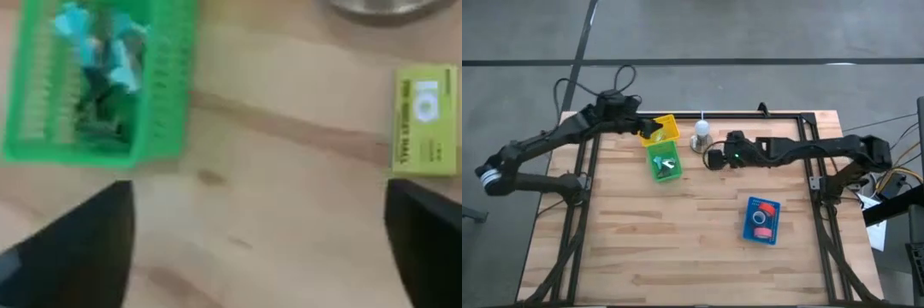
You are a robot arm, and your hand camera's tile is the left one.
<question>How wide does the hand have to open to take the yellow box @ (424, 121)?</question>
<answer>About 2.8 cm.</answer>
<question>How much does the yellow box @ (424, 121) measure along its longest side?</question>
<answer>About 5.3 cm.</answer>
